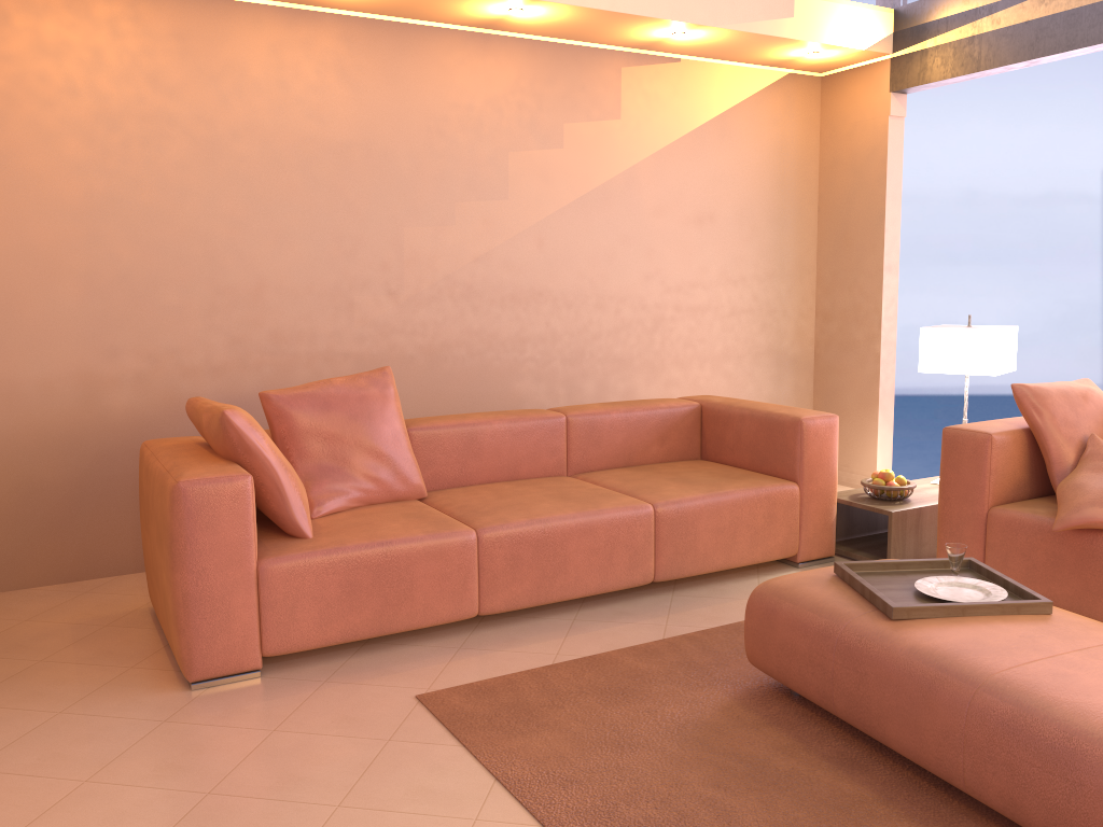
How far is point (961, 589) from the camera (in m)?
2.656
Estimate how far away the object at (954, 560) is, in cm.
284.2
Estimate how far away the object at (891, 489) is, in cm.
427.0
